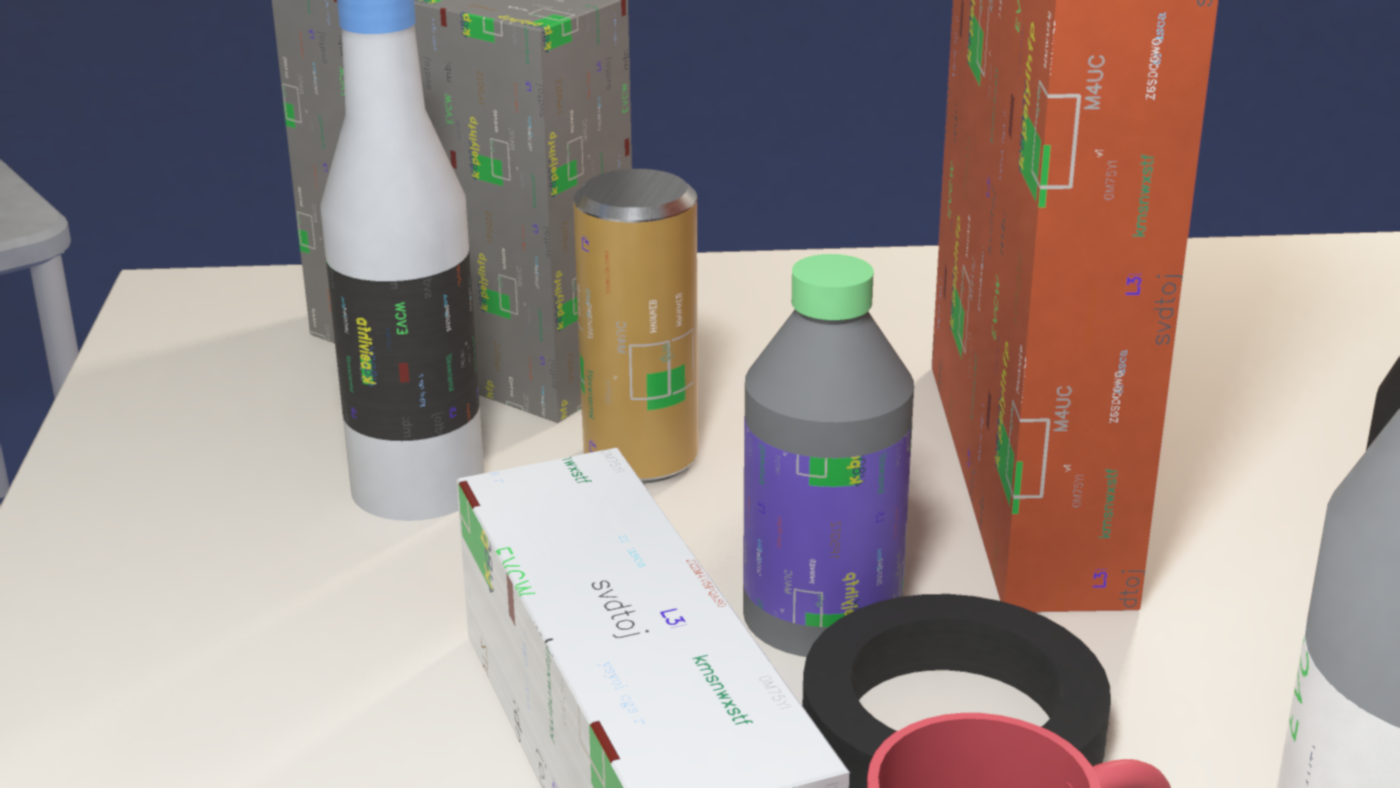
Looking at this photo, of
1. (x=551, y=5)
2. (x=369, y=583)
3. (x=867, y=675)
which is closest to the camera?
(x=867, y=675)

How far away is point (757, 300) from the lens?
1.017 m

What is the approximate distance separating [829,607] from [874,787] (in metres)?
0.176

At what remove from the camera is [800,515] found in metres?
0.698

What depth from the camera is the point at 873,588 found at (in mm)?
717

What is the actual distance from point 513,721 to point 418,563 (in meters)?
0.125

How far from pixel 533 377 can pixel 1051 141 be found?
320 mm

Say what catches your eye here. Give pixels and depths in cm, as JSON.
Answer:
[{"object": "can", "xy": [638, 319], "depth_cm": 80.2}]

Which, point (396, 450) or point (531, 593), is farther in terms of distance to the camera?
point (396, 450)

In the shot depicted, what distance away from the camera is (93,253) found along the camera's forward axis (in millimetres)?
2763

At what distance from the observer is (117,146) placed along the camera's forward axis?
3163mm

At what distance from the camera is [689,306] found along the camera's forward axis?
0.814m

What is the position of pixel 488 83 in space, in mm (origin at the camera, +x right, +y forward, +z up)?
(-94, 834, 138)

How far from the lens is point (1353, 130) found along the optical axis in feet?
10.511

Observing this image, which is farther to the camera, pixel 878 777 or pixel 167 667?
pixel 167 667

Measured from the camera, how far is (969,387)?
0.827 m

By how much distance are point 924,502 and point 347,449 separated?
25.6 cm

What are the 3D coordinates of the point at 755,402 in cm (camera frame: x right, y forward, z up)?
(2.1, 69.3, -0.3)
